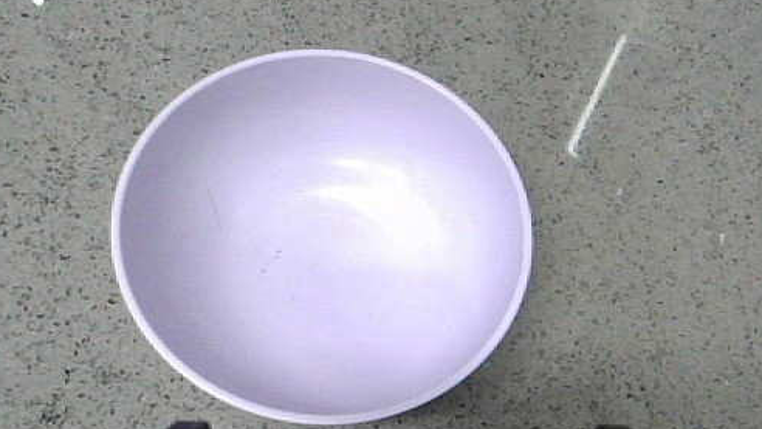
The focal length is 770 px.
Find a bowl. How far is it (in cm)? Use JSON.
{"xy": [321, 212], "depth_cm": 29.7}
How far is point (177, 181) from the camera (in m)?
0.265
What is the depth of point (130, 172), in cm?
24.5
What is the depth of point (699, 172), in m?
0.345
